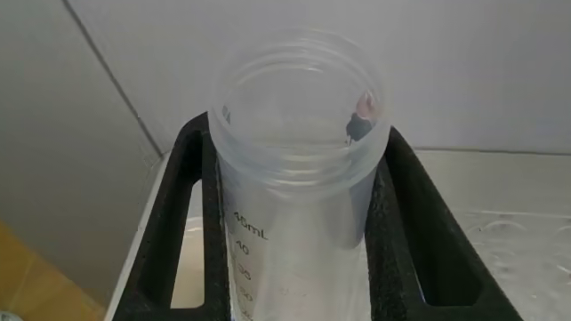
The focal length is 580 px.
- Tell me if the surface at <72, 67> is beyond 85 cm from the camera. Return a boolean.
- false
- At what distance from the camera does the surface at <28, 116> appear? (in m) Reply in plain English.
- Measured from the camera, the surface at <28, 116> is 0.625 m away.
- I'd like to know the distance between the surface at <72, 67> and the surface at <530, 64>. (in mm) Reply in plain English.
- Straight-line distance, the surface at <72, 67> to the surface at <530, 64>: 389 mm.
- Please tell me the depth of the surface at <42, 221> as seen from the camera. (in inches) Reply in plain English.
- The surface at <42, 221> appears at a camera distance of 35.8 in.
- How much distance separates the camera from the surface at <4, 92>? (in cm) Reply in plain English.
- The range from the camera to the surface at <4, 92> is 58.9 cm.
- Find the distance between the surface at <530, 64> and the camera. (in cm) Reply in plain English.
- The surface at <530, 64> sits 40.8 cm from the camera.
